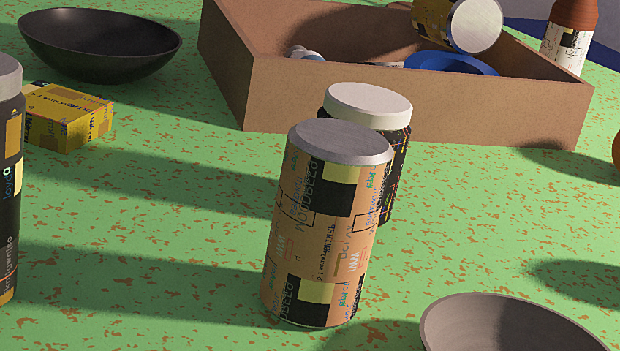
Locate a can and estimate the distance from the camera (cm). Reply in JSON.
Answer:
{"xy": [324, 221], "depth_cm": 51.5}

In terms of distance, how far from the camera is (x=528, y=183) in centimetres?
84.7

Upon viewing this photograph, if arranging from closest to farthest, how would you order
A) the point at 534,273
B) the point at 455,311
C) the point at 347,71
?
the point at 455,311 → the point at 534,273 → the point at 347,71

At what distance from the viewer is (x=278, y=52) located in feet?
3.54

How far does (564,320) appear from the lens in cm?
56.3

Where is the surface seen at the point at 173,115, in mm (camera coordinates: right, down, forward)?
(-132, -58, 840)

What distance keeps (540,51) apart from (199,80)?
1.409 feet

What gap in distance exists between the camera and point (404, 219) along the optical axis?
72.2cm

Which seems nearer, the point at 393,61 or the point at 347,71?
the point at 347,71

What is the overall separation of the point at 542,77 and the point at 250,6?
356 millimetres

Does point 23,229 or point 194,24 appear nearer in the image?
point 23,229

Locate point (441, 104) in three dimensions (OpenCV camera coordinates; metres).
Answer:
(0.135, -0.073, 0.885)

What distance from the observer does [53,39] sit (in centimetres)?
92.7

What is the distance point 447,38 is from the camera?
3.297ft

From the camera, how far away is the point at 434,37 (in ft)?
3.43

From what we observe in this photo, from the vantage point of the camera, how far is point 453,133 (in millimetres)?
904

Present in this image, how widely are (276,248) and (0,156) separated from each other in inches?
6.82

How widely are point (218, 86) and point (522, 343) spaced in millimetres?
486
